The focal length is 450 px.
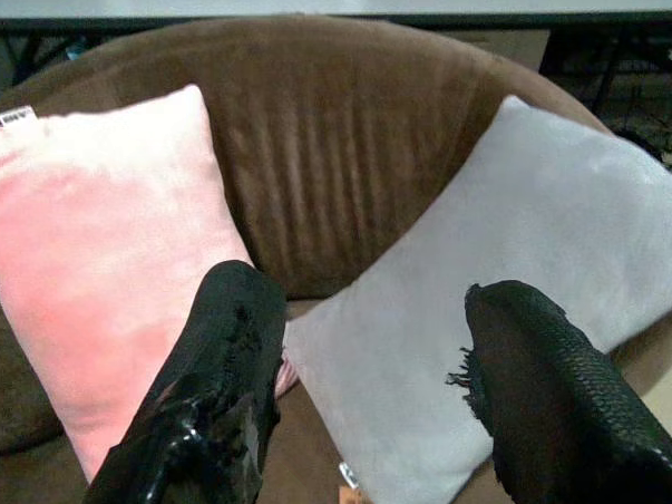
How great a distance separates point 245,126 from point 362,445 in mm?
427

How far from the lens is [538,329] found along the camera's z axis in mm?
74

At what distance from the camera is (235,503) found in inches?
2.60

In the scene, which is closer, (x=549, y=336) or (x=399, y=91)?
(x=549, y=336)

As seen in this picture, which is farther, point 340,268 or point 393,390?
point 340,268

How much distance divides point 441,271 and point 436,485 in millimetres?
207

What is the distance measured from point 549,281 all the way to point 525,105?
0.231 meters

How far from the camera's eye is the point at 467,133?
603 millimetres

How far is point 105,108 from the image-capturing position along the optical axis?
57.3 cm

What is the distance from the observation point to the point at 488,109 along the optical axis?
0.594 m

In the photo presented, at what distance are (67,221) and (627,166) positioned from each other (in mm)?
537

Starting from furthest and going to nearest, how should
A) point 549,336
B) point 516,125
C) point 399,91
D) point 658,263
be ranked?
point 399,91, point 516,125, point 658,263, point 549,336

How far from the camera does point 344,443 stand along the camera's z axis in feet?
1.590

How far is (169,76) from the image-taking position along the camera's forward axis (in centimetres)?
60.0

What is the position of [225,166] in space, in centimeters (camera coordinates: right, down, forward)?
(-15.1, -11.6, 62.3)

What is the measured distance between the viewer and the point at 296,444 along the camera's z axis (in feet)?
1.705

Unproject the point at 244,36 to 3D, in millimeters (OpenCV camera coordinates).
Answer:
(-125, -295, 624)

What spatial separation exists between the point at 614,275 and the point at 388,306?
215 mm

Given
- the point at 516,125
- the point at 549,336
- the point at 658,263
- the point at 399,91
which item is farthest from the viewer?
the point at 399,91

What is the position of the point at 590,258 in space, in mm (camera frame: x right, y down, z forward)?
(226, 6, 402)

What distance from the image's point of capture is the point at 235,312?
0.074 meters

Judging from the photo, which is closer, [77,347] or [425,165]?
[77,347]

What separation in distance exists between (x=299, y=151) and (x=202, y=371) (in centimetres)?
59.5
